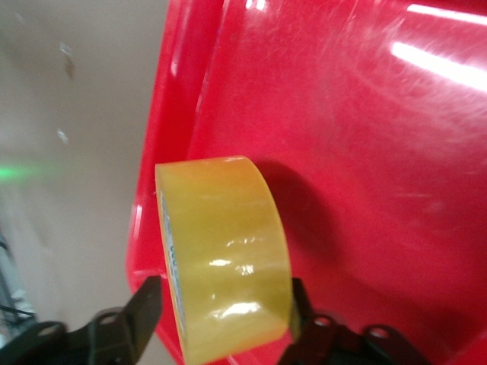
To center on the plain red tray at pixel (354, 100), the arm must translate right.
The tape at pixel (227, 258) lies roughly 47mm from the fingertips.
